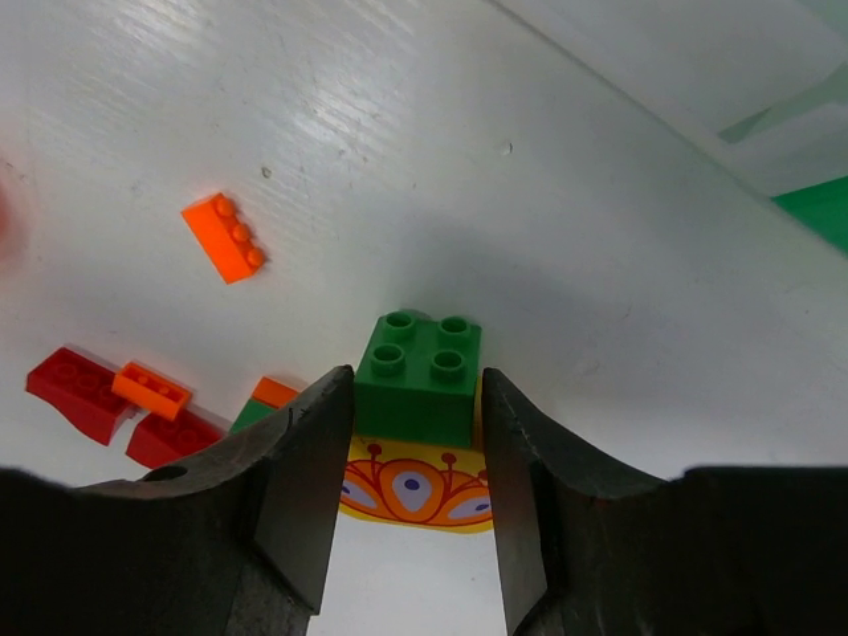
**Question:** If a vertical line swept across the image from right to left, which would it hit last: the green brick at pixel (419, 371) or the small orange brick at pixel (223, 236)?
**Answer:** the small orange brick

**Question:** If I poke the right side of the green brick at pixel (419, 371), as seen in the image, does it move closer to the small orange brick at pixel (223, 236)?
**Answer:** yes

